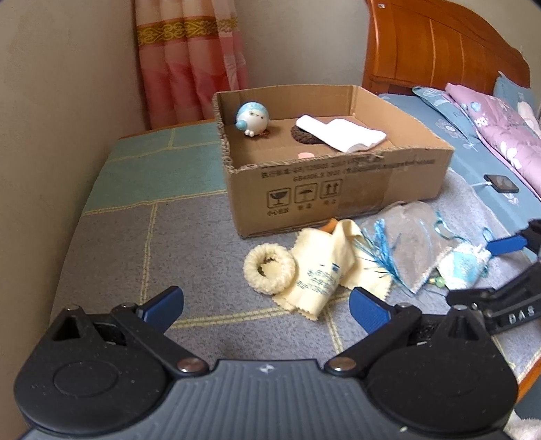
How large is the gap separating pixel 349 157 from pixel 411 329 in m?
0.159

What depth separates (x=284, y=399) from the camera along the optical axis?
0.047 meters

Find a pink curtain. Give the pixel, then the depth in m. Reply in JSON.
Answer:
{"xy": [190, 57], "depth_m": 0.598}

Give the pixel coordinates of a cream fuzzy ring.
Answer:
(268, 268)

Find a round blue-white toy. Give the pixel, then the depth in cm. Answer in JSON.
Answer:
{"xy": [251, 118], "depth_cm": 33.5}

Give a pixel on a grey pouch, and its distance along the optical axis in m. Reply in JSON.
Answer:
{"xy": [408, 244], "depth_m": 0.209}

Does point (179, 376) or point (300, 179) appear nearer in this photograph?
point (179, 376)

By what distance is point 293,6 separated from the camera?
32.89 inches

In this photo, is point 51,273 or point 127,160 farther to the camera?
point 127,160

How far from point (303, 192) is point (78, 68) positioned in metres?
0.392

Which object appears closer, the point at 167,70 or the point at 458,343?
the point at 458,343

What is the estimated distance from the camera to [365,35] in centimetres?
96.6

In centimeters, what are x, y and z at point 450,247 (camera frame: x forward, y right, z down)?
(20.3, 17.3, 2.5)

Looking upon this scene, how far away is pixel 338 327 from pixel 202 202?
191 millimetres

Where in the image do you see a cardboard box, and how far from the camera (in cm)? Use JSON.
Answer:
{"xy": [339, 189], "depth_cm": 22.7}

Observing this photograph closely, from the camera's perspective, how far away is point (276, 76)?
1.058 m

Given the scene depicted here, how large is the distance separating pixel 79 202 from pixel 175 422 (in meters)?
0.348

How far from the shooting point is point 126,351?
0.193ft

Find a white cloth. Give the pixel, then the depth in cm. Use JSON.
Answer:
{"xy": [342, 132], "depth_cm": 32.6}

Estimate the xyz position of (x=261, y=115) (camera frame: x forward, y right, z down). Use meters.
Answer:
(0.339, -0.012, -0.146)

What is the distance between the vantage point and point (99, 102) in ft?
1.164

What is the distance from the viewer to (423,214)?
240mm

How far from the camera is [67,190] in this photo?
255mm
